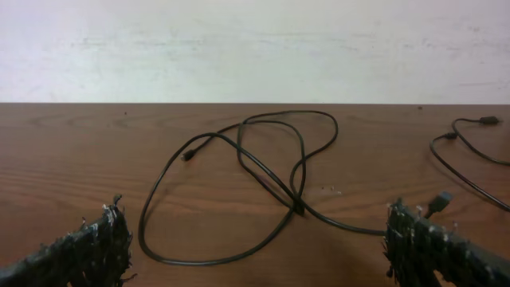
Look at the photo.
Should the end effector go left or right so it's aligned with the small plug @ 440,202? right
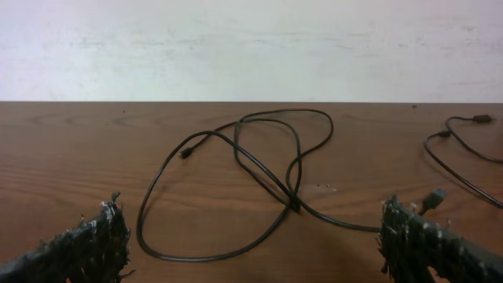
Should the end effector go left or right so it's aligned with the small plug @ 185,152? left
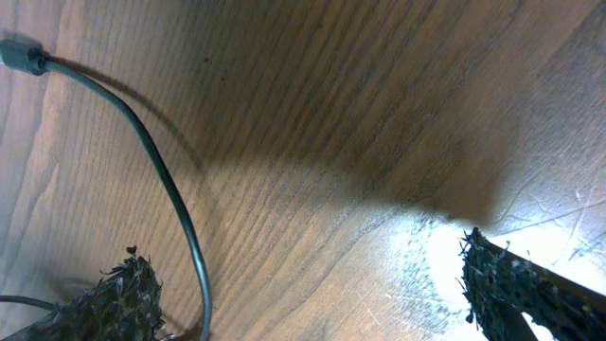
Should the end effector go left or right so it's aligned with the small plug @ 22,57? left
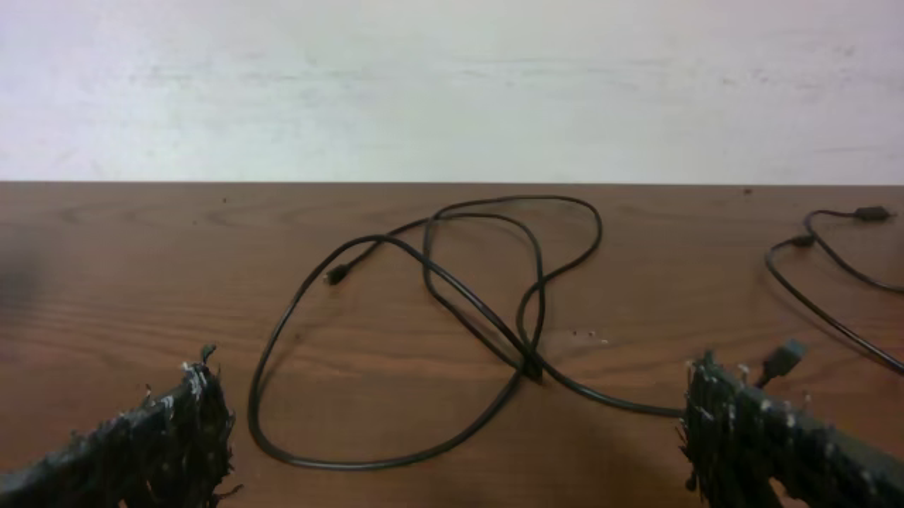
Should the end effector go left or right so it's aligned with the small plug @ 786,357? right
